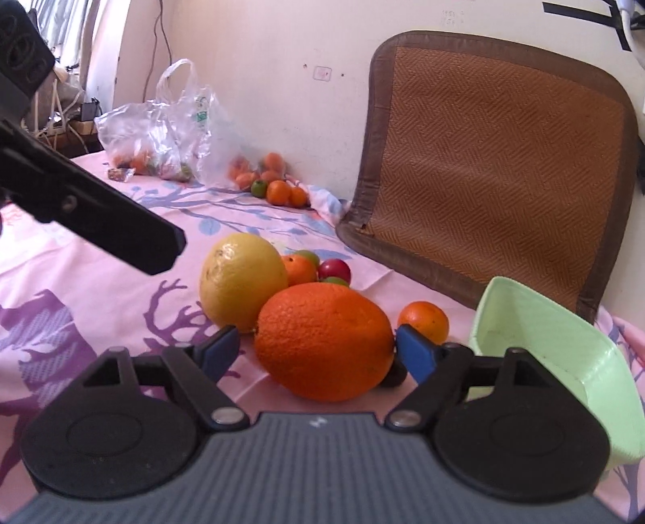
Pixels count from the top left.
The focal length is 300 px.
Input: I'm trying to figure out if the light green basin near (564, 343) or the big yellow citrus near (242, 278) is closer to the camera. Which?
Output: The big yellow citrus is closer to the camera.
Input: Has the large orange near (323, 343) got more than 6 cm of space between it and the camera?
Output: yes
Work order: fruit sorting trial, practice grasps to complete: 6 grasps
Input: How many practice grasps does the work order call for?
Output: The work order calls for 6 grasps.
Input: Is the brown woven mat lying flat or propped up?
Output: It is propped up, leaning against the wall.
Input: Which is further into the scene, the spot at (413, 204) or the small orange near (423, 321)?
Output: It's the spot at (413, 204).
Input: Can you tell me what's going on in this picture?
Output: A black gripper with blue fingertips is positioned around a large orange, with other fruit, a green basin, a brown woven mat and plastic bags on a pink patterned cloth.
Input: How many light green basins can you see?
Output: Just one.
